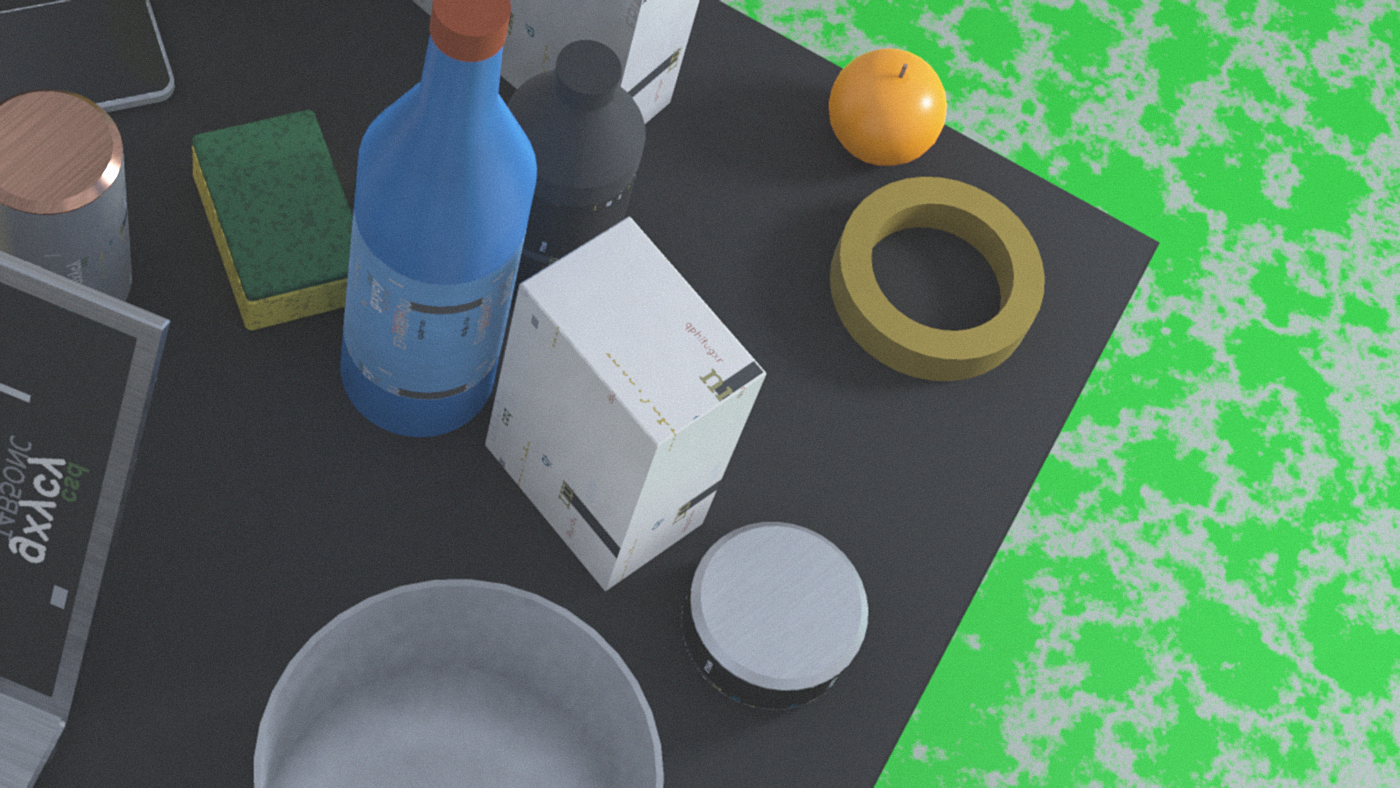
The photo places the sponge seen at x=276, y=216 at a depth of 1160mm.
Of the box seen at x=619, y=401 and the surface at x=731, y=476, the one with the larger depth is the surface at x=731, y=476.
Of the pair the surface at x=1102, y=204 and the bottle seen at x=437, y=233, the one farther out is the surface at x=1102, y=204.
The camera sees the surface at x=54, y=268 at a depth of 1088mm.
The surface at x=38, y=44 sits 1213mm from the camera.
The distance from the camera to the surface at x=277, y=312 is 1161mm.
